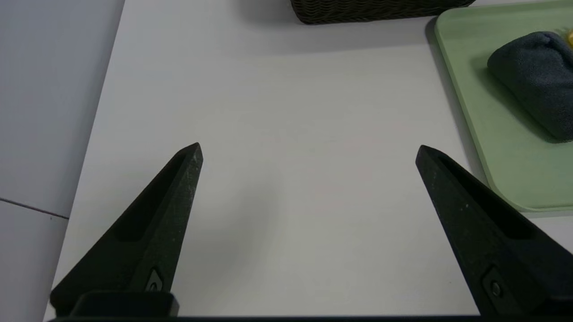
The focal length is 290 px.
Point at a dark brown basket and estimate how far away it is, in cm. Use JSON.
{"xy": [365, 12], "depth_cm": 37.2}
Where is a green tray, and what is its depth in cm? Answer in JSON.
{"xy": [526, 161], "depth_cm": 29.1}
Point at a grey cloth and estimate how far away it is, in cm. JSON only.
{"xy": [530, 64], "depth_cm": 28.8}
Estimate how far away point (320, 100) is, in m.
0.338
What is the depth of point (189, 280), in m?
0.265
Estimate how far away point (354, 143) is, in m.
0.313
